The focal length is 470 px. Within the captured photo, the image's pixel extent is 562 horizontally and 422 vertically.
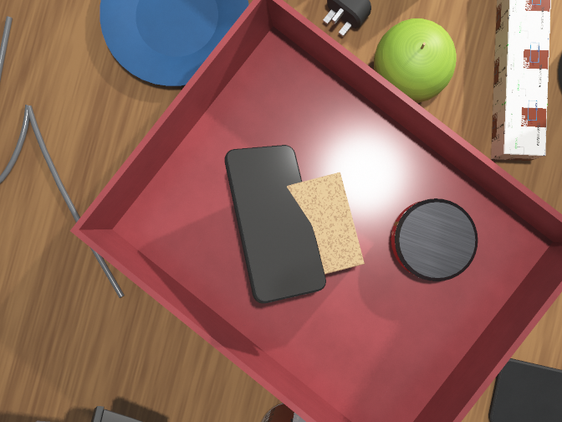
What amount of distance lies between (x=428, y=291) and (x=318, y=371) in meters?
0.15

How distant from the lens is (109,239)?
501mm

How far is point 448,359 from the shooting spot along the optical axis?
0.50 metres

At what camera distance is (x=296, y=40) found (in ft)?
1.69

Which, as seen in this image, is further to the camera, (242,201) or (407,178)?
(407,178)

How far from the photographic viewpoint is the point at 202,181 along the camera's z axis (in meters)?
0.53

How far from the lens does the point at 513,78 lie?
0.47m

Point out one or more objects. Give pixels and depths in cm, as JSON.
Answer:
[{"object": "phone", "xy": [273, 223], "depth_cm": 44.2}, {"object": "plug", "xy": [348, 13], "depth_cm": 49.6}, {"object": "can", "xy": [434, 239], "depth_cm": 47.0}]

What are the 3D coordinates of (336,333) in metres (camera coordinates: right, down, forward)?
(0.061, 0.134, 0.511)

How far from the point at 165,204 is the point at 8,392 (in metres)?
0.27

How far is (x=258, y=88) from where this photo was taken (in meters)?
0.53

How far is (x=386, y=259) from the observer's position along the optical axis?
508 millimetres

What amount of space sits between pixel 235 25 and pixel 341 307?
309 mm

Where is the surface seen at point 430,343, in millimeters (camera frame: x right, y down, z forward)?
(162, 144, 501)

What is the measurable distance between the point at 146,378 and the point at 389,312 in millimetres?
276

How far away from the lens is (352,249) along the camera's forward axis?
1.472 feet

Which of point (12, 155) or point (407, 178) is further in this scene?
point (12, 155)
